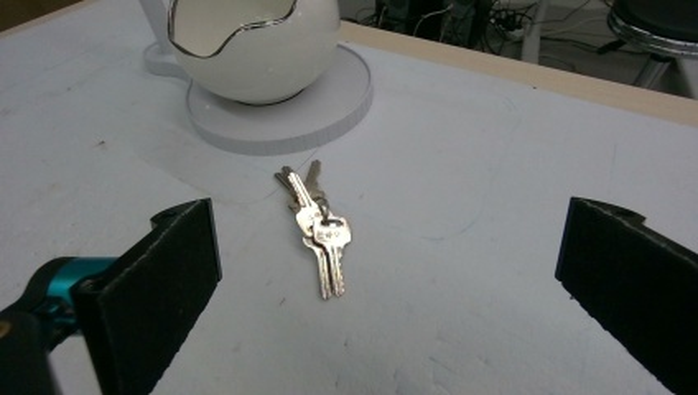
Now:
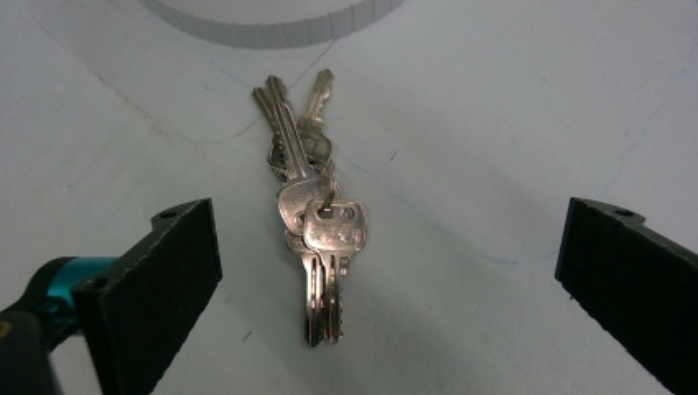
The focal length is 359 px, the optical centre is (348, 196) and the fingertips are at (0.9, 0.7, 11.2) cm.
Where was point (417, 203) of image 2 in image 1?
[379, 216]
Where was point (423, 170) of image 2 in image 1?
[380, 200]
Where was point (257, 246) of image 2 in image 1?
[285, 252]
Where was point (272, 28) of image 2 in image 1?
[284, 142]
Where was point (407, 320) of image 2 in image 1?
[383, 277]
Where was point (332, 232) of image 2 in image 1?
[330, 232]
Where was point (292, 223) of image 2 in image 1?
[305, 230]
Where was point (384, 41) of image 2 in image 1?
[348, 144]
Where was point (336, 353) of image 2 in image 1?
[341, 301]
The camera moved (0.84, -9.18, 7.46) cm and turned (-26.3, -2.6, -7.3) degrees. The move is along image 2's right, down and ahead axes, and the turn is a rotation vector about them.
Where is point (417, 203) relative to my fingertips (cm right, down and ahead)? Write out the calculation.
Same point in image 1: (379, 216)
Lens distortion: small
Without the rotation = (379, 216) rotated by (26.3, 2.6, 7.3) degrees = (407, 48)
Disparity in y = 48 - 203 = -155 px
Pixels from centre = 48 - 196 = -148 px
Depth = (focal length * move down - pixels from centre * move ahead) / disparity = (359 * (-9.18) - (-148) * 7.46) / (-155) = (-3295.62 - (-1104.08)) / (-155) = -2191.54 / (-155) = 14.1 cm
Right of the camera = (x - centre x) * depth / focal length = (417 - 348) * 14.1 / 359 = 2.7 cm
Down from the camera = (y - centre y) * depth / focal length = (203 - 196) * 14.1 / 359 = 0.3 cm
From the fingertips = (right, down, depth) - fingertips = (2.7, 0.3, 14.1) - (0.9, 0.7, 11.2) = (1.8, -0.4, 2.9) cm
Would closing now pinch that exact spot? no
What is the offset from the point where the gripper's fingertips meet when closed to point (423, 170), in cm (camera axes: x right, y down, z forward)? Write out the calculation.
Same point in image 1: (380, 200)
Lens distortion: small
Without the rotation = (380, 200) rotated by (26.3, 2.6, 7.3) degrees = (412, 29)
Disparity in y = 29 - 170 = -141 px
Pixels from centre = 29 - 196 = -167 px
Depth = (focal length * move down - pixels from centre * move ahead) / disparity = (359 * (-9.18) - (-167) * 7.46) / (-141) = (-3295.62 - (-1245.82)) / (-141) = -2049.8 / (-141) = 14.5 cm
Right of the camera = (x - centre x) * depth / focal length = (423 - 348) * 14.5 / 359 = 3.0 cm
Down from the camera = (y - centre y) * depth / focal length = (170 - 196) * 14.5 / 359 = -1.1 cm
From the fingertips = (right, down, depth) - fingertips = (3.0, -1.1, 14.5) - (0.9, 0.7, 11.2) = (2.1, -1.8, 3.3) cm
Would closing now pinch that exact spot? no
